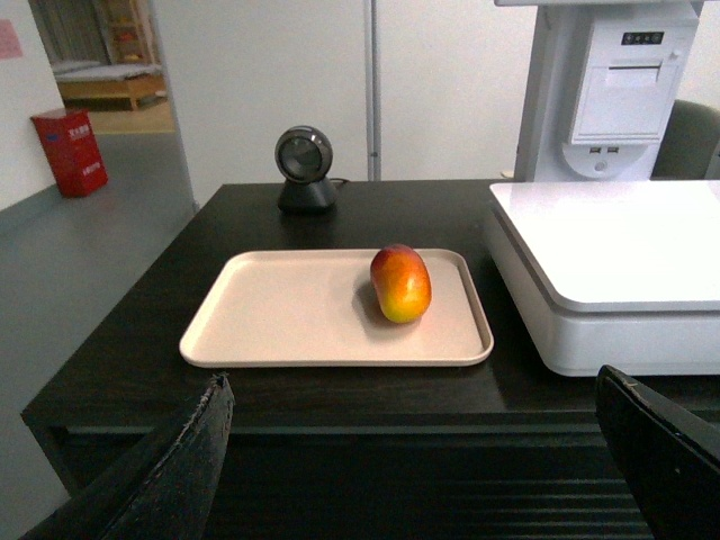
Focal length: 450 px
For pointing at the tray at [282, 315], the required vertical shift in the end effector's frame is down.
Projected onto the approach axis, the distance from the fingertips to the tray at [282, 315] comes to 33 centimetres.
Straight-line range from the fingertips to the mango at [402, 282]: 35 centimetres.
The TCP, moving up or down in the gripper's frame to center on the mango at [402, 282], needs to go 16 centimetres down.
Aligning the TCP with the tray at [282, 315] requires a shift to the left.
